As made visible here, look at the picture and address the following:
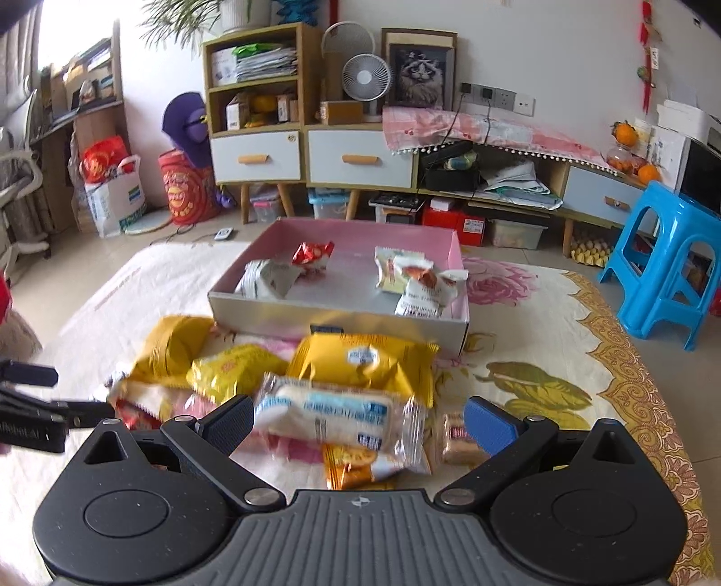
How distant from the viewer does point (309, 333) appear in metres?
0.31

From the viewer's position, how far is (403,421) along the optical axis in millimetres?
220

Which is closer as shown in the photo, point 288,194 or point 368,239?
point 368,239

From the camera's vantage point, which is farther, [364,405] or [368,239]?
[368,239]

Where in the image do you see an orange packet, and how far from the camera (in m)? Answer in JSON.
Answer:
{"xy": [352, 469], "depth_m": 0.202}

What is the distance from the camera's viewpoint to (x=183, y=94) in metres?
1.01

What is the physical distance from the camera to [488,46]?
0.90 metres

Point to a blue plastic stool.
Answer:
(667, 266)

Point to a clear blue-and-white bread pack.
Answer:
[334,417]

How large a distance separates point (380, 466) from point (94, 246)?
1.85 metres

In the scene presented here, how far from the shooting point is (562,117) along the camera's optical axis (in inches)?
39.64

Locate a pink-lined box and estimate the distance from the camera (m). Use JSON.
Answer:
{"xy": [343, 318], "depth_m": 0.295}

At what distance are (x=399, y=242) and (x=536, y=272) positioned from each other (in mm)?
209

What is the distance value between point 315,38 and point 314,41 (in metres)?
0.02

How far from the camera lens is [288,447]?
23.1cm

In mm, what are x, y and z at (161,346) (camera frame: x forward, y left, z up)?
(257, 177, -25)

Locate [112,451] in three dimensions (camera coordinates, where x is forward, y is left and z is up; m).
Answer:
(0.067, 0.068, -0.036)

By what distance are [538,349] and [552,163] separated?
3.402 ft

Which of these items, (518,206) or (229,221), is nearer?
(518,206)

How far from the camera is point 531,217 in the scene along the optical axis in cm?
108.0

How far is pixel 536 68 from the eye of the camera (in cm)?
91.2
